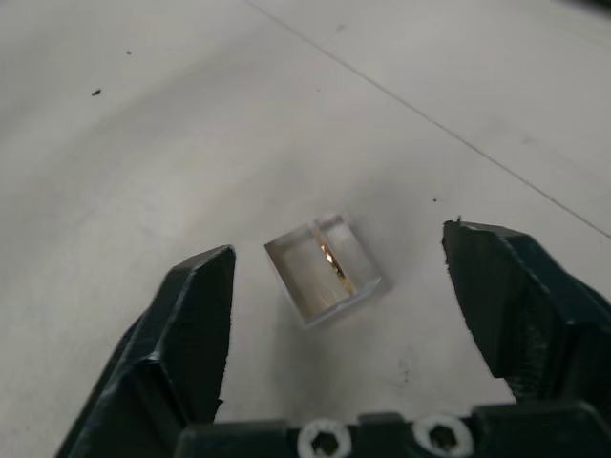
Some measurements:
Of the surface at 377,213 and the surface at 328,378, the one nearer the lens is the surface at 328,378.
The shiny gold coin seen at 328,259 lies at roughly 138mm from the camera.
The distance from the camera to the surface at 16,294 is 130mm.
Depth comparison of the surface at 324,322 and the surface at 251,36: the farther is the surface at 251,36.
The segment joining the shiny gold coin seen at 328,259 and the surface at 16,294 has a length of 111mm.
